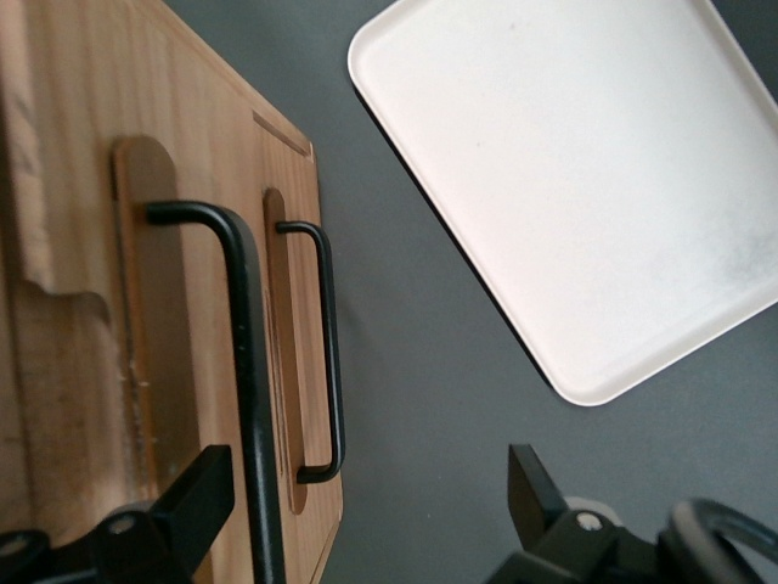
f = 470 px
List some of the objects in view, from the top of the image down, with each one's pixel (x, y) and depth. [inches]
- white rectangular tray: [607, 169], 15.5 in
- wooden cabinet: [102, 405], 5.2 in

